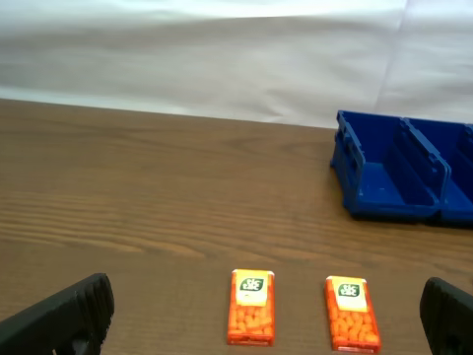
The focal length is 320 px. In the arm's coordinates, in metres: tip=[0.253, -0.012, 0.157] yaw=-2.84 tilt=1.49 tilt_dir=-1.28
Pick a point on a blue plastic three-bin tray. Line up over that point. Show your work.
Blue plastic three-bin tray: at (396, 209)
Spot straight below the gripper: below the image
Offset right in the image: about 0.154 m
Offset up in the image: about 0.235 m
Image right, in the arm's axes = (cos(yaw), sin(yaw)) = (cos(-2.84), sin(-2.84)) = (-0.955, -0.297)
Image up, in the arm's axes = (-sin(yaw), cos(yaw)) = (0.297, -0.955)
Move = offset right * image right + offset up * image up = 0.154 * (-0.955, -0.297) + 0.235 * (0.297, -0.955) = (-0.077, -0.270) m
Goal = tip + move = (0.253, -0.012) + (-0.077, -0.270) = (0.176, -0.282) m
Distance to move = sqrt((-0.077)^2 + (-0.270)^2) = 0.281 m
Already lined up (within 0.02 m)? 0.281 >= 0.02, so no
